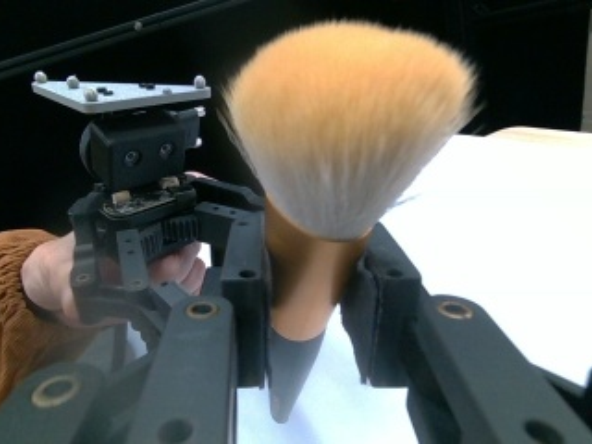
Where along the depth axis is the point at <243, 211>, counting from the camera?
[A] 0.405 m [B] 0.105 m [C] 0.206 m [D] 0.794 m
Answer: C
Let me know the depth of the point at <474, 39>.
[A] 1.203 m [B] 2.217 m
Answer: A
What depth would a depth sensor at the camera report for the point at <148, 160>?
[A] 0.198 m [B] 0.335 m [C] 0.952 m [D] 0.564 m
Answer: A
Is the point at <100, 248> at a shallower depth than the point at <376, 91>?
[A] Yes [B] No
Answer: B
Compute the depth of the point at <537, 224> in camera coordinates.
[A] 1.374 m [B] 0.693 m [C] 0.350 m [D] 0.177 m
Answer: C
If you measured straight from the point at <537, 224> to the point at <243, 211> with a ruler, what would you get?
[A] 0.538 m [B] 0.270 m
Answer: B
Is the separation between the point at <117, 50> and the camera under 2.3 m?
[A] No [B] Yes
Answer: B
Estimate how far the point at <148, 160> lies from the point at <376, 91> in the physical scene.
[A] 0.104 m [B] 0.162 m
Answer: B
